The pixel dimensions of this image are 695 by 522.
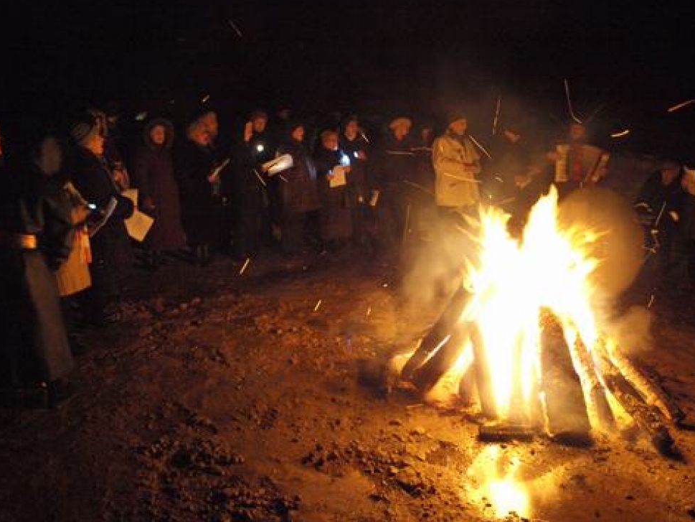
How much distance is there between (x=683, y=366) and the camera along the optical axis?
6.08 metres

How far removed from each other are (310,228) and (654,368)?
6.79 meters

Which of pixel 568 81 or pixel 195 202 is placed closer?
pixel 195 202

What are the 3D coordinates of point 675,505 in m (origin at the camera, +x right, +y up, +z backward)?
(2.17, -1.62, -3.92)

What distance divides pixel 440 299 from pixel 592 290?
2049mm

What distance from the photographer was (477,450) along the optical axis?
4566mm

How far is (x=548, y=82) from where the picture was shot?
19.9 m

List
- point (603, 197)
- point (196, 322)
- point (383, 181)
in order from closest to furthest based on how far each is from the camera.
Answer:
1. point (196, 322)
2. point (603, 197)
3. point (383, 181)

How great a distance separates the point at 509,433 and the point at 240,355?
9.26ft

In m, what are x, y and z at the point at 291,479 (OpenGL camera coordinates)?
(-0.39, -1.54, -4.14)

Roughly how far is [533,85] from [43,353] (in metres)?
18.4

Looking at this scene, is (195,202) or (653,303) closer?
(653,303)

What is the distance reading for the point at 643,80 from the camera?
1905 cm

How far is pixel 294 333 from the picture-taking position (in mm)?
6702

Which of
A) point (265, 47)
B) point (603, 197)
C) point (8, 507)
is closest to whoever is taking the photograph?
point (8, 507)

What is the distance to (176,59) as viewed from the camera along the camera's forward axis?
1538 centimetres

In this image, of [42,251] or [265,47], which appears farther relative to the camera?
[265,47]

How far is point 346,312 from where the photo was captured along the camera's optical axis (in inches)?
292

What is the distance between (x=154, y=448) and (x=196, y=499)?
2.53ft

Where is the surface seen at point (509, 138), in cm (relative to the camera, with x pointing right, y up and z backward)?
(288, 217, -1046)

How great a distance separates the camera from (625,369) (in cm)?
547

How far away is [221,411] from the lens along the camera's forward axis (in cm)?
507

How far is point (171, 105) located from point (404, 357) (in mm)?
10167
